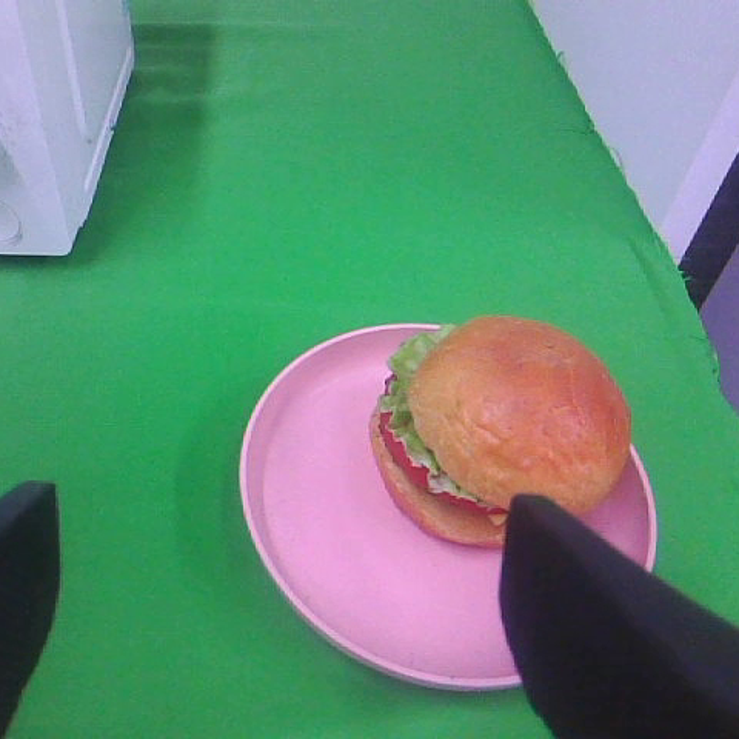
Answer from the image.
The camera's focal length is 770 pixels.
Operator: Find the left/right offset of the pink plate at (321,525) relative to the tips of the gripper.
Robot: right 2.0 centimeters
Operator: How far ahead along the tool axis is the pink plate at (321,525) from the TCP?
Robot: approx. 22.5 centimeters
